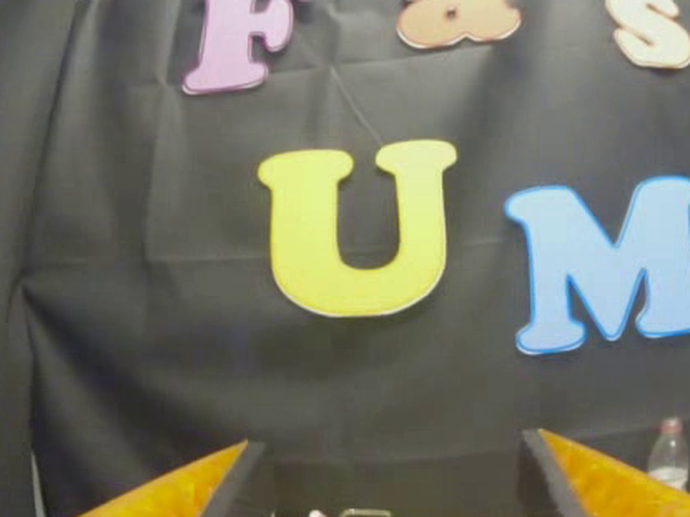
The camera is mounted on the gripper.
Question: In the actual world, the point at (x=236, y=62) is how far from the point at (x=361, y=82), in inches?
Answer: It's about 11.4 in.

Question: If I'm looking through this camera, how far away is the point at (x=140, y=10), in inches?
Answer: It's about 45.7 in away.

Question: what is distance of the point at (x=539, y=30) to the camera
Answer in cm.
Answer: 97.8 cm, roughly.

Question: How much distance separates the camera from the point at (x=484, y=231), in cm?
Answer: Roughly 89.9 cm.

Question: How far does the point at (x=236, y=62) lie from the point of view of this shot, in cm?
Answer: Depth: 106.9 cm.

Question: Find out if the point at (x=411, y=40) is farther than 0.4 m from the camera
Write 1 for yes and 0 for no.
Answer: 1

